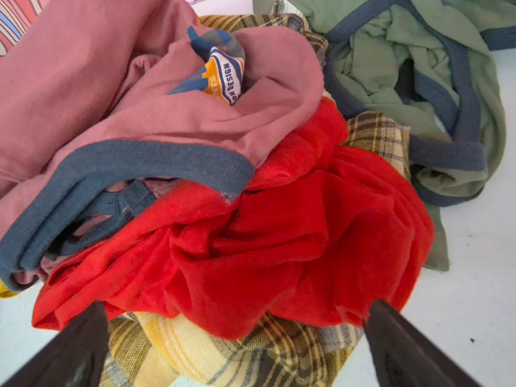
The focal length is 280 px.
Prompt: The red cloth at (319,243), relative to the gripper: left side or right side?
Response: right

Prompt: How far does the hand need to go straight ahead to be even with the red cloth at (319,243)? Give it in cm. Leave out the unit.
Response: 5.9

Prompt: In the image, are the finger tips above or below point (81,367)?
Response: above

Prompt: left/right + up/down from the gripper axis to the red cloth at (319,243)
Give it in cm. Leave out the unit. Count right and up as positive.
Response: [5.1, -2.5]

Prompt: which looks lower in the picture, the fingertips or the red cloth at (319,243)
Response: the fingertips

